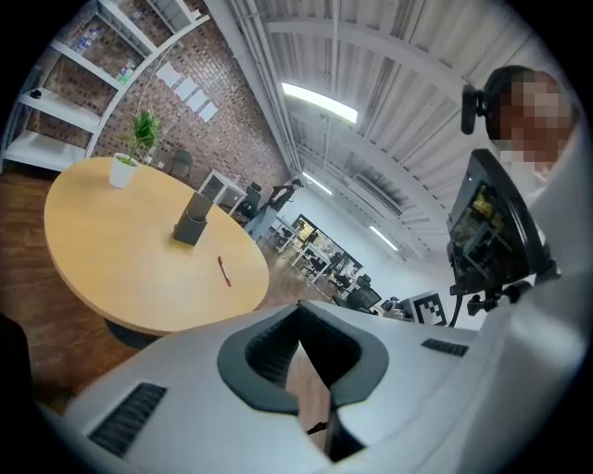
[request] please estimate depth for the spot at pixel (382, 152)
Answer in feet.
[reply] 6.3
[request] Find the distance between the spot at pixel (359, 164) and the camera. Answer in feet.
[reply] 8.8
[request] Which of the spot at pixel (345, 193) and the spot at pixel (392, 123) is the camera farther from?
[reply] spot at pixel (345, 193)
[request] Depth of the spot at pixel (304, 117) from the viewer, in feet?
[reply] 7.0
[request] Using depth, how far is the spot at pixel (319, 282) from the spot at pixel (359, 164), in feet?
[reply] 10.5
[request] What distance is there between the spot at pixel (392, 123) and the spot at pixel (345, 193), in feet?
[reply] 8.7
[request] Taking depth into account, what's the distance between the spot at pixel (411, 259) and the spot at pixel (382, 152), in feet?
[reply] 12.2
